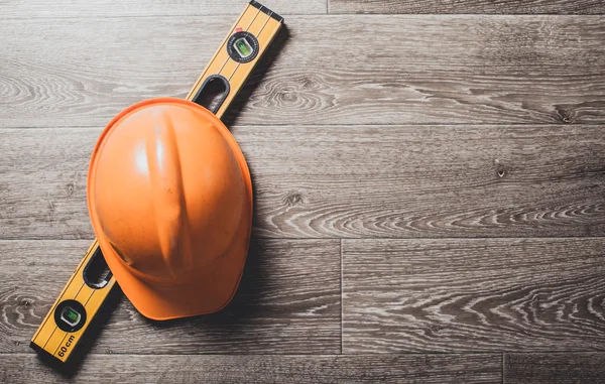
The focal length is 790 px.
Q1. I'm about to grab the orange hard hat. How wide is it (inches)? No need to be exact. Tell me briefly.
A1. Close to 9 inches.

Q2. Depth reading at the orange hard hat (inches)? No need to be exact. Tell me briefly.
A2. About 41 inches.

